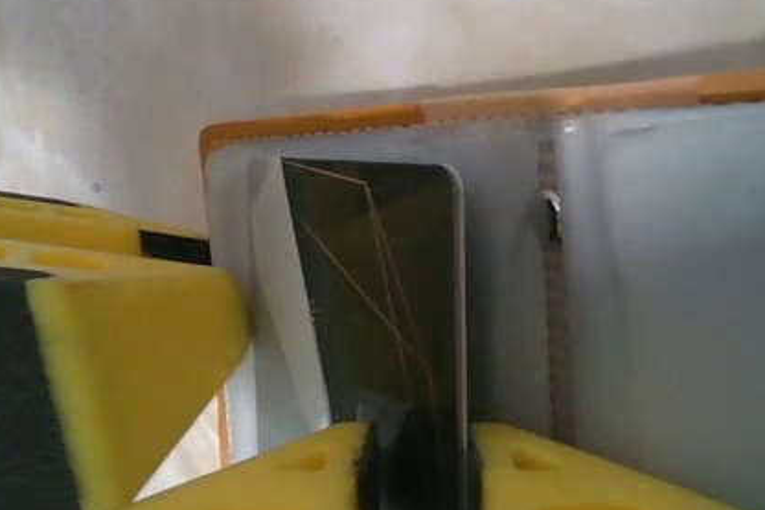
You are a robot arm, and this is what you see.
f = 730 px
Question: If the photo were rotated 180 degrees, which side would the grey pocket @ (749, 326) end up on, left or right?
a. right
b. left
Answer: b

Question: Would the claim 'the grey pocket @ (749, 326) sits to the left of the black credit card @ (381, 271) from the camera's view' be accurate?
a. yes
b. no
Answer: b

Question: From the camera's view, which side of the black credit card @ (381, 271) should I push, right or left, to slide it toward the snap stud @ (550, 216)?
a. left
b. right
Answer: a

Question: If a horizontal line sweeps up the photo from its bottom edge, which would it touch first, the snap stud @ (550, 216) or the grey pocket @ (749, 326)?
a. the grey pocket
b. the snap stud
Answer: a

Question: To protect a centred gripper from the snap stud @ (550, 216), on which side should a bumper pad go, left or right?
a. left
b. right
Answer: b

